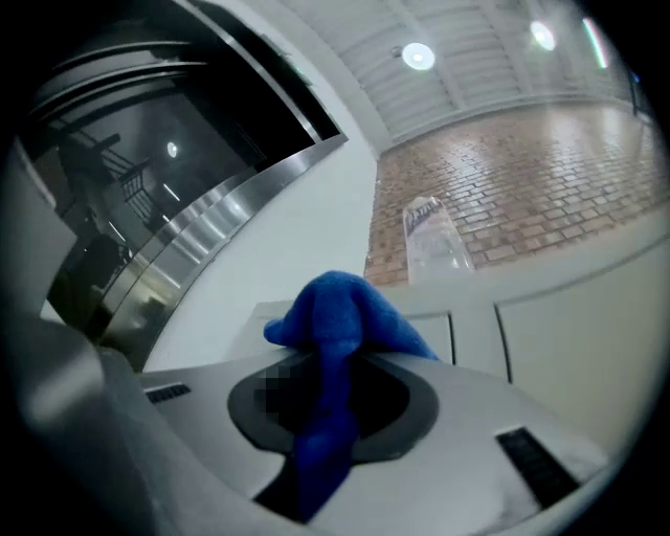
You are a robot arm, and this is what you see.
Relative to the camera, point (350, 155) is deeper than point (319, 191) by 52 centimeters.
